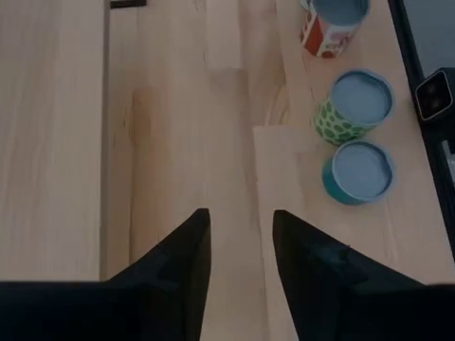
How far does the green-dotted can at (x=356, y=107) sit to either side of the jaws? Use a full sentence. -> The lateral offset of the green-dotted can at (x=356, y=107) from the gripper fingertips is 12.6 cm right.
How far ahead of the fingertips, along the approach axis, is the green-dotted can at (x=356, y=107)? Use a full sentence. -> For the fingertips to be even with the green-dotted can at (x=356, y=107), the arm must advance 21.3 cm.
